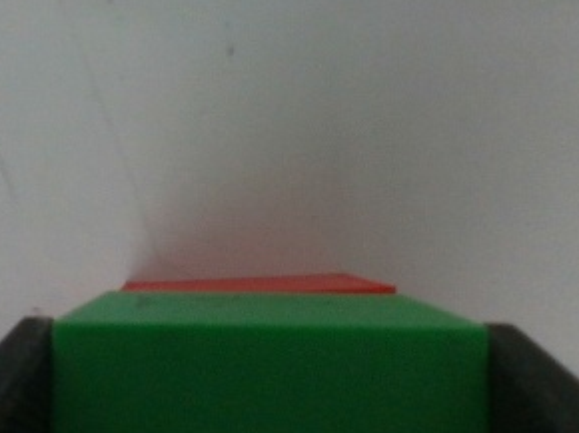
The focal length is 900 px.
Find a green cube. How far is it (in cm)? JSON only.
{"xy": [256, 406], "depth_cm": 10.4}
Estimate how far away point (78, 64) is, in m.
0.21
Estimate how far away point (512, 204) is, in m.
0.21
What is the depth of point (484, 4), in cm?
21.3
